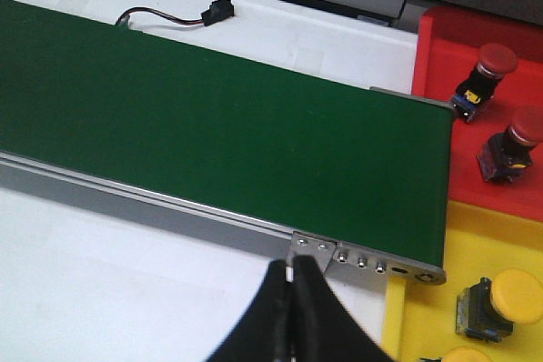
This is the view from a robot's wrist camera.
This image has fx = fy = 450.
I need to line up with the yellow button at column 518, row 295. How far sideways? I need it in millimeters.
151mm right
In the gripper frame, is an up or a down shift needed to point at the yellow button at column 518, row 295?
down
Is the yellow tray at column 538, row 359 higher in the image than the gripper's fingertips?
no
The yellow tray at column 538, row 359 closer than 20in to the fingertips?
yes
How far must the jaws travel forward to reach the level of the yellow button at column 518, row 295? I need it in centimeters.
~16.0cm
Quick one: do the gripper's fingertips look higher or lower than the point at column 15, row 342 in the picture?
higher
